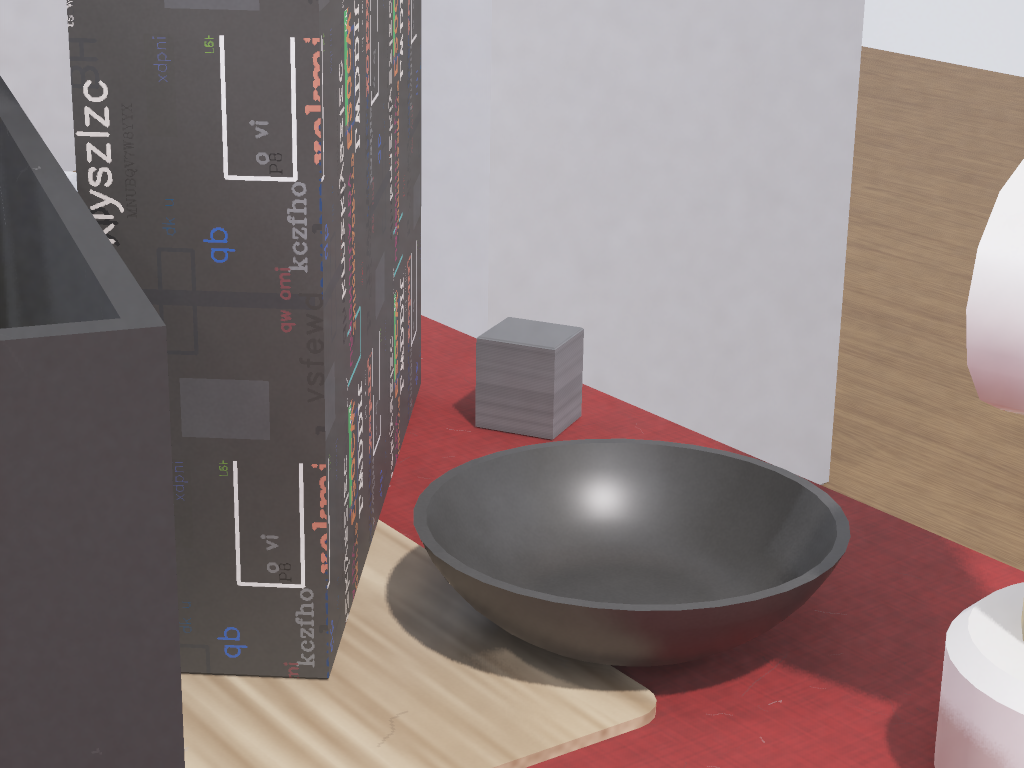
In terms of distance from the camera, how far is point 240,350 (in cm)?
41.1

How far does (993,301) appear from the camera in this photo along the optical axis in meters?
0.359

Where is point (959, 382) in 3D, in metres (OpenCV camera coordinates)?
(0.707, -0.002, 3.103)

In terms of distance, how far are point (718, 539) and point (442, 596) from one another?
0.070 metres

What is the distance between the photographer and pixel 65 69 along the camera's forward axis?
14.087ft

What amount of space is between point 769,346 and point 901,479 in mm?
322

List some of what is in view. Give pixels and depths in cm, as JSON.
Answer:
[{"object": "bowl", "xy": [630, 546], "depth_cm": 49.3}]

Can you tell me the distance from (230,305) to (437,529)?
84 millimetres

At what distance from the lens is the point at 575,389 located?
597 millimetres

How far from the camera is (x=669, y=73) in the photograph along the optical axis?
230.3cm

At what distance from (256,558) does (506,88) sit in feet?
5.819

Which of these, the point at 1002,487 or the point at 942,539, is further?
the point at 1002,487

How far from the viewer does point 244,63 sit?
0.391 m

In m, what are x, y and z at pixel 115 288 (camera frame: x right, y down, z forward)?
(-0.061, -0.015, 0.300)

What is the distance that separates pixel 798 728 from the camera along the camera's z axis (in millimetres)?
424

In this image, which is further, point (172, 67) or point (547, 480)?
point (547, 480)

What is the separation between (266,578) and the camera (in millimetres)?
428

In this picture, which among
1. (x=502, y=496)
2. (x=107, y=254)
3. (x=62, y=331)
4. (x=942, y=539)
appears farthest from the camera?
(x=942, y=539)
